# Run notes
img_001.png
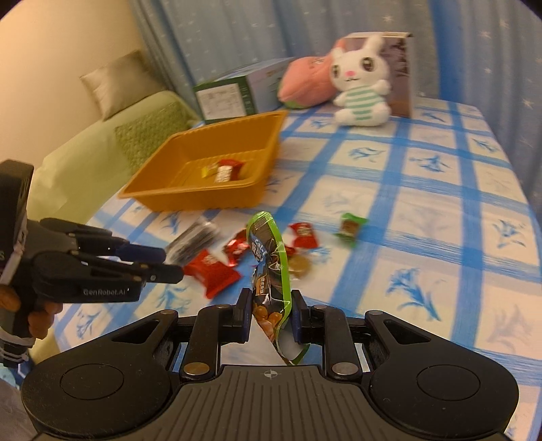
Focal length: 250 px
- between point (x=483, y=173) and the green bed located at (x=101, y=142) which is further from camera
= green bed located at (x=101, y=142)
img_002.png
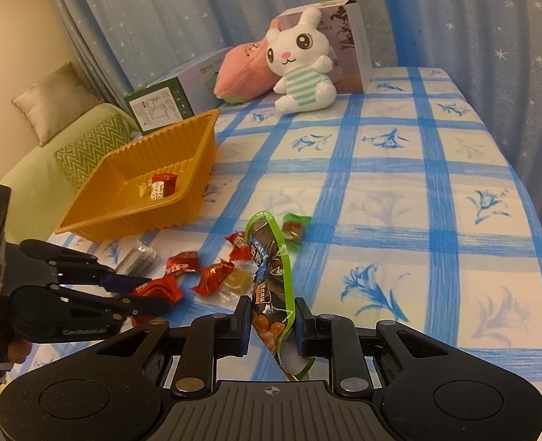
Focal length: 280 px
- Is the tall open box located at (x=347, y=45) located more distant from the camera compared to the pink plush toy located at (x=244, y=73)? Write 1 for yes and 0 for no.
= 0
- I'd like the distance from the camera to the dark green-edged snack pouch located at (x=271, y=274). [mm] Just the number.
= 143
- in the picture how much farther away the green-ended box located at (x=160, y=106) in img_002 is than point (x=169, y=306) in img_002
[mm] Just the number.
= 349
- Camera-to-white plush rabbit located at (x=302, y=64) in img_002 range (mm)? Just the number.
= 411
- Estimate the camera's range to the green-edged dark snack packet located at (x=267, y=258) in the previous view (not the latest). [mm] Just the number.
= 150
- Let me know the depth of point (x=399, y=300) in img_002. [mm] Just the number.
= 199
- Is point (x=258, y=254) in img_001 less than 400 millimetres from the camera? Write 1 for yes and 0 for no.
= 1
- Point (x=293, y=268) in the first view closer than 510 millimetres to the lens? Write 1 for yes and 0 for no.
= 1
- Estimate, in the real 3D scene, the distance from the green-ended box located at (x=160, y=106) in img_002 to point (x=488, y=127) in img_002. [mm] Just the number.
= 807
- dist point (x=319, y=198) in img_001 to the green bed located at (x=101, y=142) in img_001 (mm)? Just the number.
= 1341
